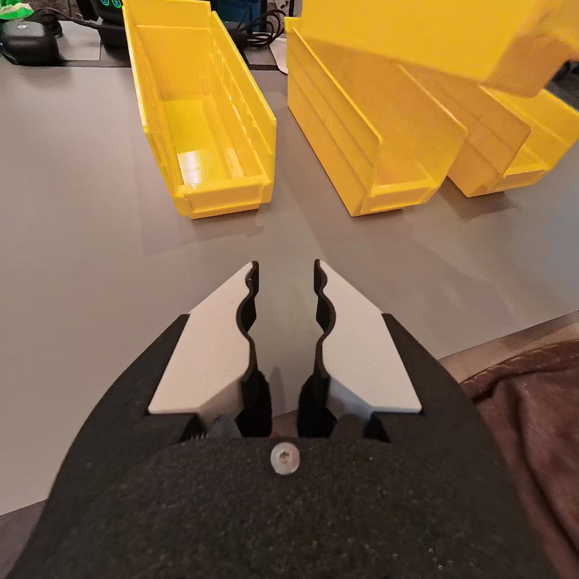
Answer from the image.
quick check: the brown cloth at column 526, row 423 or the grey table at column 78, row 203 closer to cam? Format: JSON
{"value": "brown cloth"}
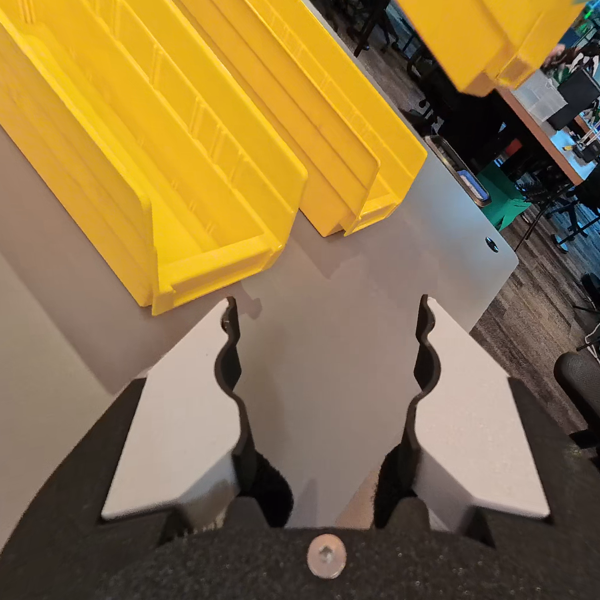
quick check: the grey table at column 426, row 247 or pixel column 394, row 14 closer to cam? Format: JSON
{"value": "grey table at column 426, row 247"}
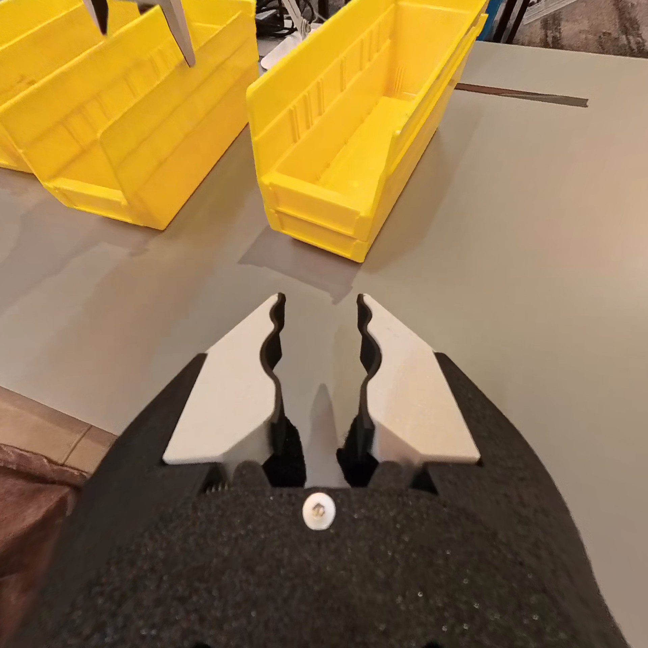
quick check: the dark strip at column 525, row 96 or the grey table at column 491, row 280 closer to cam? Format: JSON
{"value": "grey table"}
